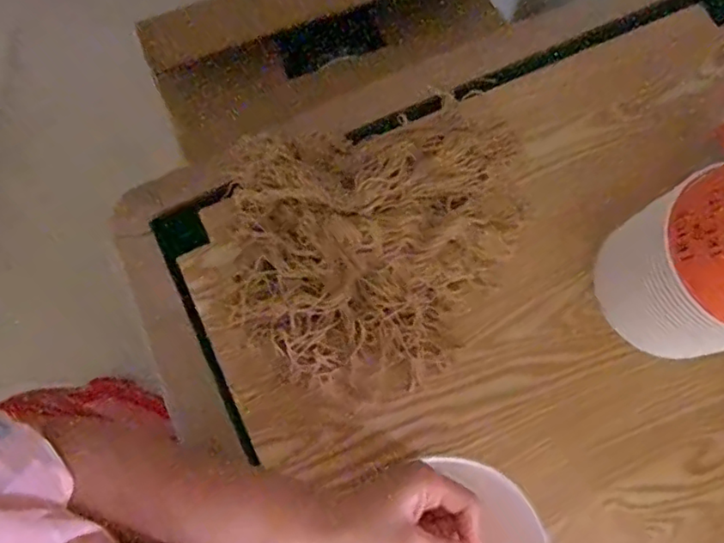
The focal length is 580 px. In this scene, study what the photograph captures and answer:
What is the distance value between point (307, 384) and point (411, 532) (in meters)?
0.268

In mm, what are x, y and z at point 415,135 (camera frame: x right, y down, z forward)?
(62, -159, 670)

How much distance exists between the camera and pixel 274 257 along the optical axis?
2.042 feet

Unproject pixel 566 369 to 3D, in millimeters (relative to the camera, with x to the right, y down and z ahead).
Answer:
(225, 108, 642)

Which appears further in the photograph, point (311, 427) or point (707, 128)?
point (707, 128)

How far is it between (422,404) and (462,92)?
1.238 feet

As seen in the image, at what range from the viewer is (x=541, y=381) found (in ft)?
2.091

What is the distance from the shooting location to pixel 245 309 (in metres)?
0.625

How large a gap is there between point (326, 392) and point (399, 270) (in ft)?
0.494

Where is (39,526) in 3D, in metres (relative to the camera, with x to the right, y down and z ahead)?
(-0.168, 0.133, 0.308)

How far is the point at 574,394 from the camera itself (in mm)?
635

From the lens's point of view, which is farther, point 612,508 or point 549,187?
point 549,187

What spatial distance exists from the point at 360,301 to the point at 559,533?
30.7 cm

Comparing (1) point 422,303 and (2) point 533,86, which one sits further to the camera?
(2) point 533,86

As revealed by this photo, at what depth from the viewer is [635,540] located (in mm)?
601

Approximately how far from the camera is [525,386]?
0.635 meters

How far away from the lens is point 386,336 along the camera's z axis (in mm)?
615

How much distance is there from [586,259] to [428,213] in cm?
19.4

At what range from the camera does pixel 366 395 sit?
0.616 meters

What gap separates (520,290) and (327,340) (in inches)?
8.79

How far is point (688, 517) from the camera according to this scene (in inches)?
24.01
